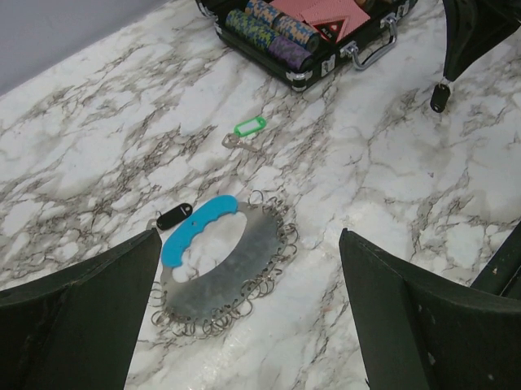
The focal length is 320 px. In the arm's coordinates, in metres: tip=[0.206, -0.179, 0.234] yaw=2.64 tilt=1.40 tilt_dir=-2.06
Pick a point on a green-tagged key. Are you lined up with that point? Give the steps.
Green-tagged key: at (254, 125)
Where the gripper would land, going straight down: (275, 319)
Offset right in the image ≈ -0.024 m
Offset up in the image ≈ 0.266 m
Image right, in the arm's axes = (cos(yaw), sin(yaw)) = (cos(2.64), sin(2.64)) = (-0.877, 0.481)
Image up, in the arm's axes = (-sin(yaw), cos(yaw)) = (-0.481, -0.877)
Move = offset right × image right + offset up × image up = -0.024 × (-0.877, 0.481) + 0.266 × (-0.481, -0.877) = (-0.107, -0.245) m
Target = tip + move = (0.206, -0.179) + (-0.107, -0.245) = (0.099, -0.424) m
Distance to move = √((-0.107)² + (-0.245)²) = 0.267 m
Lined up (within 0.02 m)? 0.267 ≥ 0.02, so no
